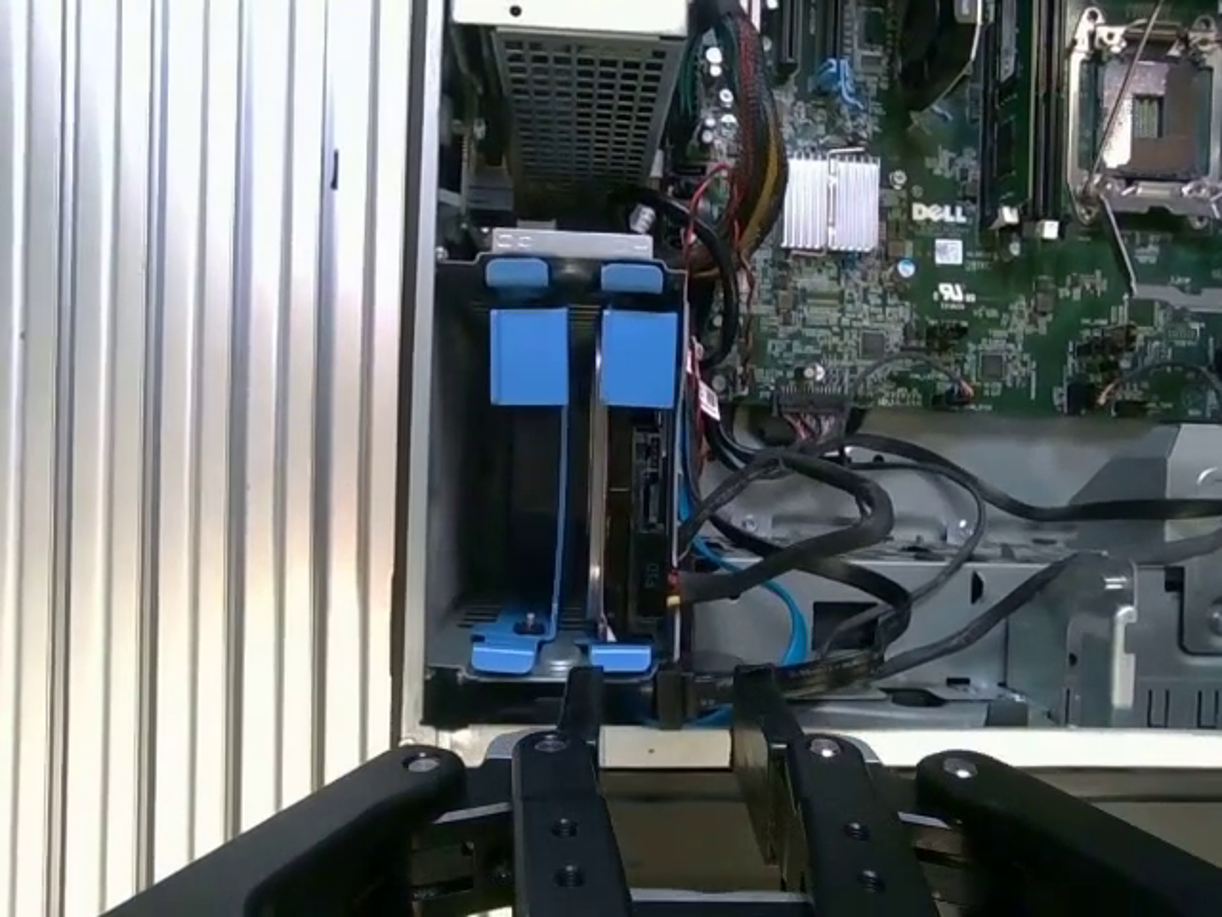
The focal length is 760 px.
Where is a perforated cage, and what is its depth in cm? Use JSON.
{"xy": [587, 96], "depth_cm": 23.1}
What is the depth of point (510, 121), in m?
0.240
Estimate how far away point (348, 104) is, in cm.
35.7
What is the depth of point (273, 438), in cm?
35.1
